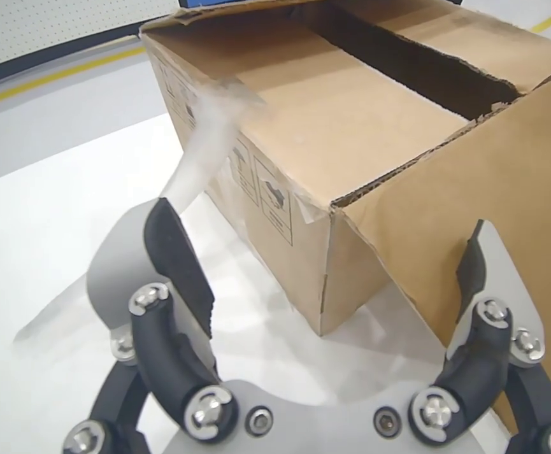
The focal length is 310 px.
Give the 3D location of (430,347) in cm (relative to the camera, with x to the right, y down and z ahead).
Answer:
(12.6, 10.0, 23.7)

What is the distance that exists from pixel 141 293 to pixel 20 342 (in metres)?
0.27

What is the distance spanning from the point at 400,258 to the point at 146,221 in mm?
88

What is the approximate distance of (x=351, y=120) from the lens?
0.16 meters

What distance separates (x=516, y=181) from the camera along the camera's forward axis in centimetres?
13.0

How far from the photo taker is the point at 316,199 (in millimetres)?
131

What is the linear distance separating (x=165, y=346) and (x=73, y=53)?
2524mm

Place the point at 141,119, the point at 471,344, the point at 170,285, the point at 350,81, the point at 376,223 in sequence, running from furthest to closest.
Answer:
1. the point at 141,119
2. the point at 350,81
3. the point at 376,223
4. the point at 170,285
5. the point at 471,344

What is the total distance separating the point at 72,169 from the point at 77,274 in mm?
161

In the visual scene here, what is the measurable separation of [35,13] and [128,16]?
0.51 m

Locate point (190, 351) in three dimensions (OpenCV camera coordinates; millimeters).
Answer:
(-21, 31, 82)

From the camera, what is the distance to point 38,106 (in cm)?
169.8

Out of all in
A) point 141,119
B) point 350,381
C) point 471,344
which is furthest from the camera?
point 141,119

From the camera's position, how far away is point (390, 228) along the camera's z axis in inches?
4.57

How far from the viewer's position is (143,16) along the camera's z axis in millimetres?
2049

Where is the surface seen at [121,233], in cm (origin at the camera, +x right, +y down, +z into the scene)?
(-4.5, 0.2, 9.7)

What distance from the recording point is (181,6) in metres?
2.15

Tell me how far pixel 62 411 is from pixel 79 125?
1689 mm

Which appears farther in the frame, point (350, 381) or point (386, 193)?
point (350, 381)

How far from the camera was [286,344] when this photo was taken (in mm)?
251

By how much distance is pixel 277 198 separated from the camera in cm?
16.6

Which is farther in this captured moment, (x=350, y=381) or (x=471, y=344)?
(x=350, y=381)

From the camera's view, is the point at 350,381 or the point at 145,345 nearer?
the point at 145,345
